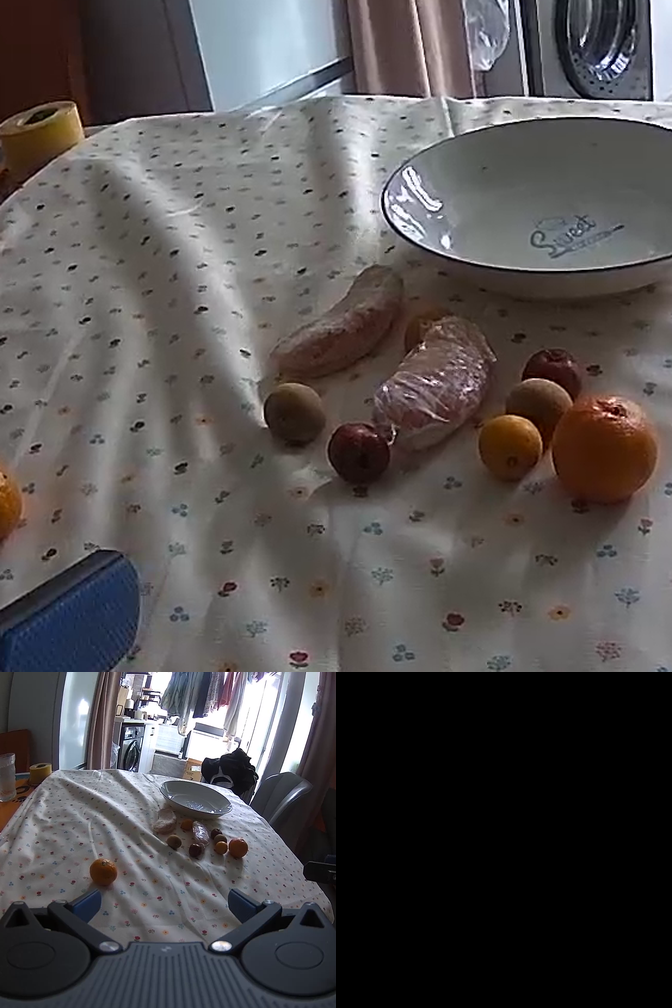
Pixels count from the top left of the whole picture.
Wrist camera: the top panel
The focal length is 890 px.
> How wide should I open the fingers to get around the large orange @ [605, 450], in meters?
0.041 meters.
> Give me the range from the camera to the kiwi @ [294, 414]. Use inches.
15.1 inches.
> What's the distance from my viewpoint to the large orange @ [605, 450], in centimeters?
32.6 centimeters.
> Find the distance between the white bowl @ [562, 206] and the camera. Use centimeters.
54.0 centimeters.
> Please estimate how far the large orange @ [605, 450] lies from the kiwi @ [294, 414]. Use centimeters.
13.7 centimeters.
